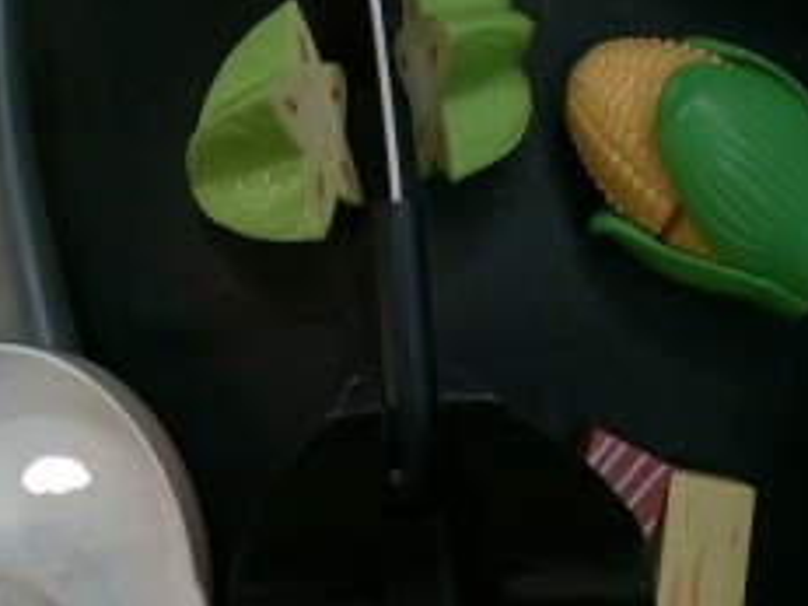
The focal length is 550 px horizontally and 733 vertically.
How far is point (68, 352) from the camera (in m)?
0.158
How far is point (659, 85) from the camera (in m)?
0.140
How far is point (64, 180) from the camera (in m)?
0.180
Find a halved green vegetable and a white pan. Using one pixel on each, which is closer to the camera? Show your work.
Halved green vegetable: pixel (267, 155), depth ~ 14.5 cm
White pan: pixel (64, 513), depth ~ 17.0 cm
Comparison: 14.5 < 17.0
Closer: halved green vegetable
